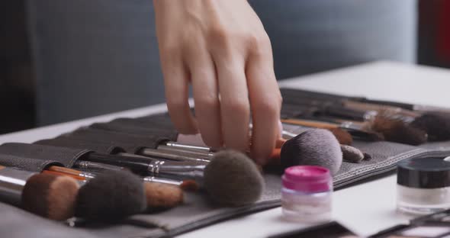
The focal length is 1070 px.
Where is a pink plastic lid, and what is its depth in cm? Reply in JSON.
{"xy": [307, 178], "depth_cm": 61.1}
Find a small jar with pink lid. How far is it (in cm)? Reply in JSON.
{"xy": [306, 194], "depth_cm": 61.4}
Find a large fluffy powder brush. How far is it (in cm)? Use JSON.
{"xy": [313, 150], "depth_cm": 66.4}
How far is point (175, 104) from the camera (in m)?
0.69
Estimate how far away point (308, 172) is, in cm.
62.5
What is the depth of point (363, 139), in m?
0.77
